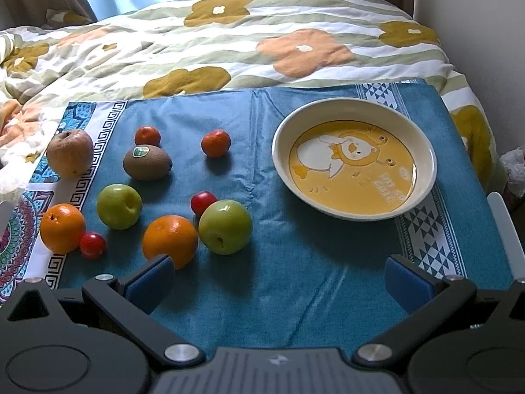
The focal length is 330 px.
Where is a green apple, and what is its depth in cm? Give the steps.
Location: (225, 226)
Edge pixels: (206, 247), (245, 208)
Size in pixels = √((245 - 206)² + (247 - 208)²) = 55 px
Real size ≈ 5.5 cm
Distance from the camera = focal length · real size / size in pixels = 330 · 5.5 / 55 = 33.0 cm
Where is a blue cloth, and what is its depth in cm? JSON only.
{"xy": [282, 301], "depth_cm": 30.1}
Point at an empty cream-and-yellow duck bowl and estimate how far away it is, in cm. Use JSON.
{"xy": [354, 158], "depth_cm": 41.2}
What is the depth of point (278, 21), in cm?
108.4
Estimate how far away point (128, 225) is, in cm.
34.5
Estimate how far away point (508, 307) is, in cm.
6.5
